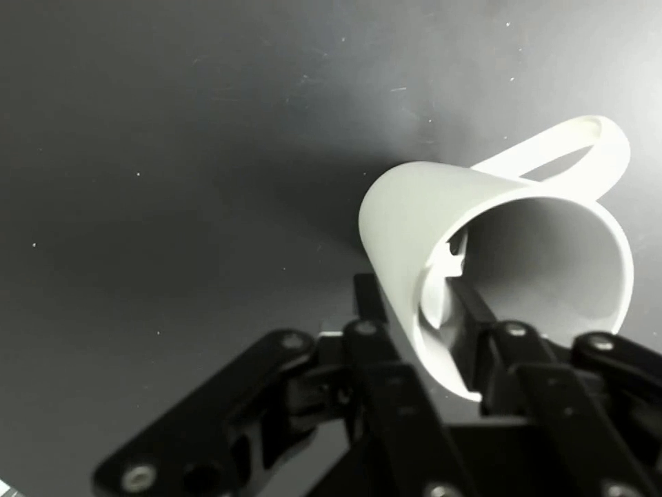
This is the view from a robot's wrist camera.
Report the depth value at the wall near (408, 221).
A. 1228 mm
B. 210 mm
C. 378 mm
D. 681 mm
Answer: B
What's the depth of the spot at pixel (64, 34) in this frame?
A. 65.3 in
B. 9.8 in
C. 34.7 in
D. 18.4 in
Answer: B
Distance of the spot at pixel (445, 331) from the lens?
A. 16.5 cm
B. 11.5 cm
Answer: A
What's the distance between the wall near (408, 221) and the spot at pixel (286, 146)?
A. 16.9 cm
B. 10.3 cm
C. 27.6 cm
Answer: B
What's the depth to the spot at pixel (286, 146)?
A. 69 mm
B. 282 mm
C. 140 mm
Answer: B
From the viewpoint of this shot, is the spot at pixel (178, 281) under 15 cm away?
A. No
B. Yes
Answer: A
